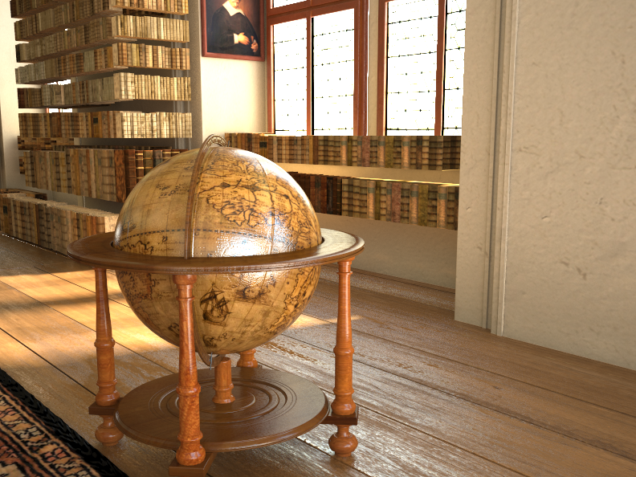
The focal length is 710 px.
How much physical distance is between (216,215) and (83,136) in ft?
21.5

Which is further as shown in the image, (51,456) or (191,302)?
(51,456)

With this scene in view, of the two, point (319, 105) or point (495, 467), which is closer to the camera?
point (495, 467)

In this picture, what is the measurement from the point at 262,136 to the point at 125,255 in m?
5.27

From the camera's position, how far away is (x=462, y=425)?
3553 mm

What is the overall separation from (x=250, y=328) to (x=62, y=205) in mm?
7065

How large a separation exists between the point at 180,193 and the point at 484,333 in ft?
10.3

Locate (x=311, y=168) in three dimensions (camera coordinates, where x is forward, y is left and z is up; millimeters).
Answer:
(8296, 79, 812)

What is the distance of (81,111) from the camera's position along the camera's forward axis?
1087 cm

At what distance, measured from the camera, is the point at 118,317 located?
18.7 ft

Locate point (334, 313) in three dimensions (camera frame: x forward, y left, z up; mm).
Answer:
(5825, -135, -617)

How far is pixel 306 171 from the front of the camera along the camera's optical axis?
8376mm

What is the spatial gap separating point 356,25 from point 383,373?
14.1ft

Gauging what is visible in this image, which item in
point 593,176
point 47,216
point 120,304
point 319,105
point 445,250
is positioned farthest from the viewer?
point 47,216

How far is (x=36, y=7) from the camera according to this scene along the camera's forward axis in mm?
9476

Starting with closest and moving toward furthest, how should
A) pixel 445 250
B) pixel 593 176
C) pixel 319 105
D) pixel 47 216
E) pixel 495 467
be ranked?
pixel 495 467 → pixel 593 176 → pixel 445 250 → pixel 319 105 → pixel 47 216

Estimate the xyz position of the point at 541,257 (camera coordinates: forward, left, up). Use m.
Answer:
(4.86, -1.53, -0.13)

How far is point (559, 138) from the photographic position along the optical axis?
469cm

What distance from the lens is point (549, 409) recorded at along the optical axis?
3765mm

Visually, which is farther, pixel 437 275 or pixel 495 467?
pixel 437 275

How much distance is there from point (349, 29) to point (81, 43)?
3.20m

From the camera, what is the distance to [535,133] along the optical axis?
15.8ft

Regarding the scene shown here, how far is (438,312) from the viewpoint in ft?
19.2
